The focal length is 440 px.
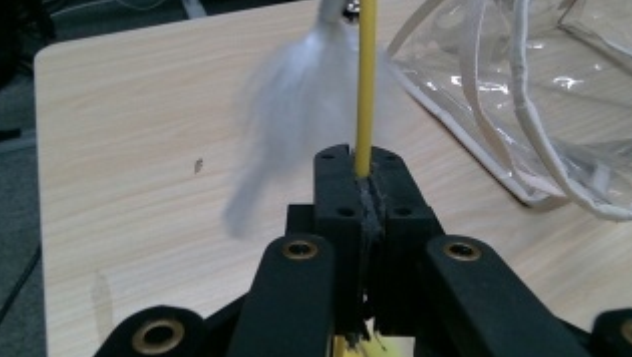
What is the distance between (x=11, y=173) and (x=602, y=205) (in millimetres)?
1303

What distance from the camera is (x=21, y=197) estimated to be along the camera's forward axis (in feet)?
3.530

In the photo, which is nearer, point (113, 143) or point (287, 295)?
point (287, 295)

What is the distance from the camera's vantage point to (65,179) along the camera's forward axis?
1.052 feet

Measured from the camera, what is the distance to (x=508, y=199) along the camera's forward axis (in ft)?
1.078

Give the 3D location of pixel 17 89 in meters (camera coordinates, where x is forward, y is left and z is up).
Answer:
(1.358, 0.944, 0.282)

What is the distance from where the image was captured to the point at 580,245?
1.000ft

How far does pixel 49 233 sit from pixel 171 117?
13.1cm

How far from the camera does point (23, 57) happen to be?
142.7cm

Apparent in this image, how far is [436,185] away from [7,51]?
1.498m

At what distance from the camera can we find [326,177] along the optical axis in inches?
3.88

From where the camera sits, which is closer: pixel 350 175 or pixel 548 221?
pixel 350 175

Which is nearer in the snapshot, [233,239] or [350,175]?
[350,175]

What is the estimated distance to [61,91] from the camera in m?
0.387

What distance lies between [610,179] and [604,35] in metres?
0.215

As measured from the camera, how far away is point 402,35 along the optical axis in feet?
1.274

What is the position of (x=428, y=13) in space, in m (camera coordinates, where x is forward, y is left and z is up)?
(0.350, -0.092, 0.135)
